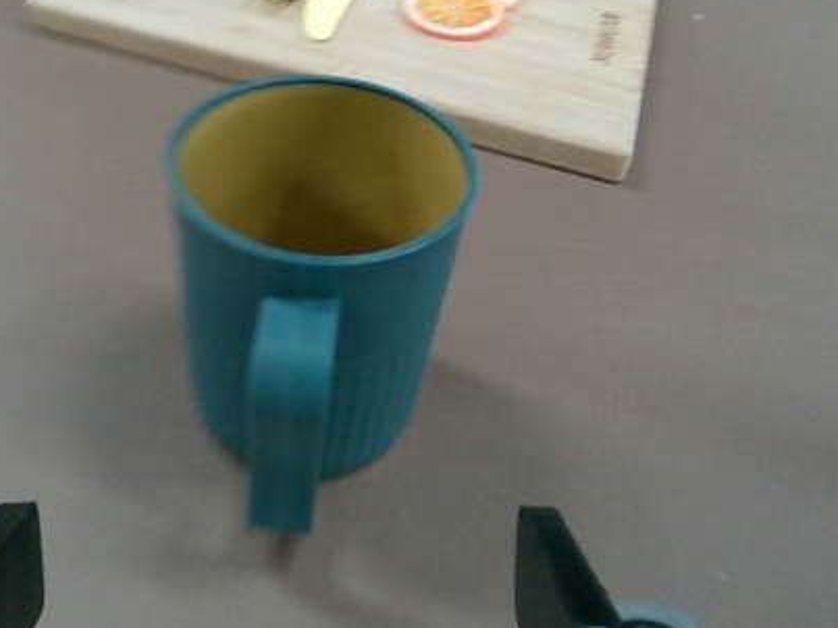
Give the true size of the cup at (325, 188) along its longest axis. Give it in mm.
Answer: 122 mm
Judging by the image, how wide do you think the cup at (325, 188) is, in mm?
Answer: 73 mm
